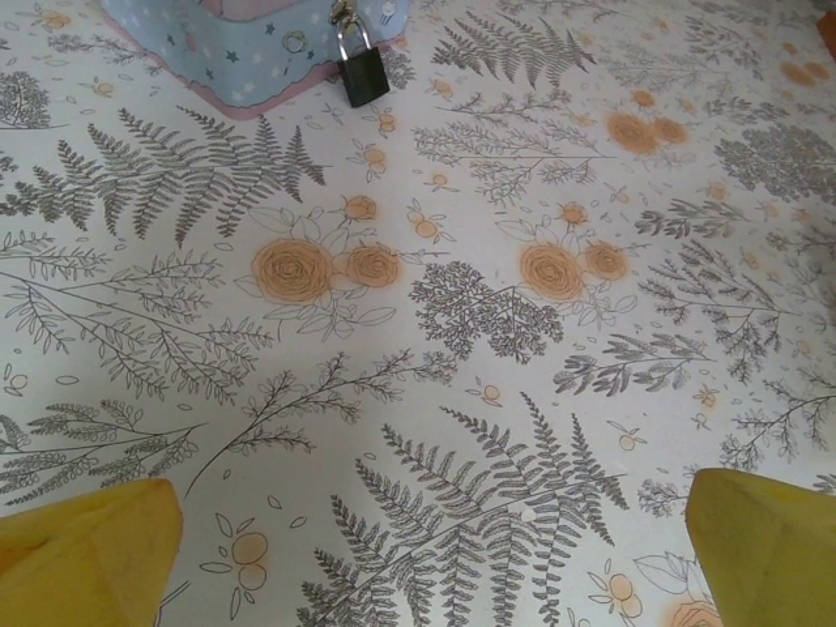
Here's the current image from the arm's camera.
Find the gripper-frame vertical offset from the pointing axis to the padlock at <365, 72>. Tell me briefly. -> You'd move 7.0 centimeters up.
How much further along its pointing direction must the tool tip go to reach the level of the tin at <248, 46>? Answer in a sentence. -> The along-axis distance from the fingertips to the tin at <248, 46> works out to 22.9 centimeters.
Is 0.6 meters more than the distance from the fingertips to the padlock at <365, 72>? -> yes
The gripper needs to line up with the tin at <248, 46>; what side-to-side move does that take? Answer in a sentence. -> The lateral offset of the tin at <248, 46> from the gripper fingertips is 9.4 centimeters to the left.
